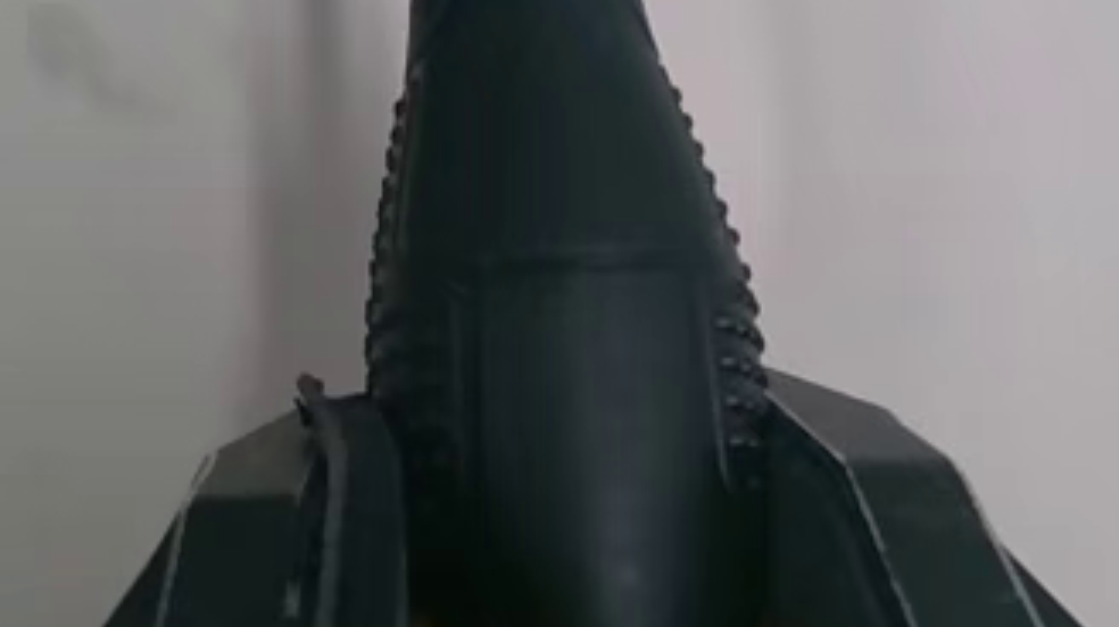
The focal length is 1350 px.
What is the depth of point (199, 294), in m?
0.157
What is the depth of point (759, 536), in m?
0.081
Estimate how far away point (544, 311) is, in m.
0.082
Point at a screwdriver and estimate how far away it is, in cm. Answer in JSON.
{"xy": [568, 376], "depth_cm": 8.0}
